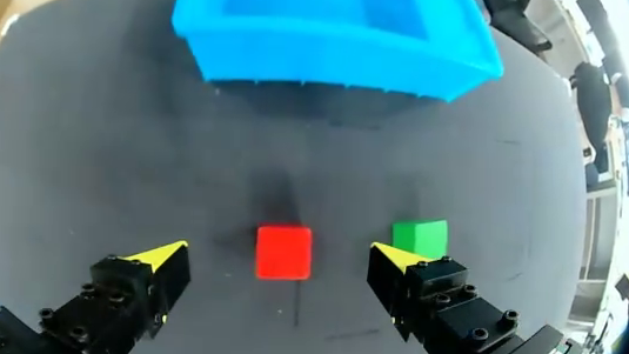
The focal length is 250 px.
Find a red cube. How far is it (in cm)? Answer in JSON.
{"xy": [282, 253], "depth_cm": 12.9}
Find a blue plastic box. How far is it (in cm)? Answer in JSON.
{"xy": [327, 62], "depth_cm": 15.1}
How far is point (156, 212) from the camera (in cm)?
15.4
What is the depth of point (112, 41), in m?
0.176
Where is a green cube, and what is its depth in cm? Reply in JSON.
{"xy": [419, 238], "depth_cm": 13.7}
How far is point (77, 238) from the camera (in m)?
0.140
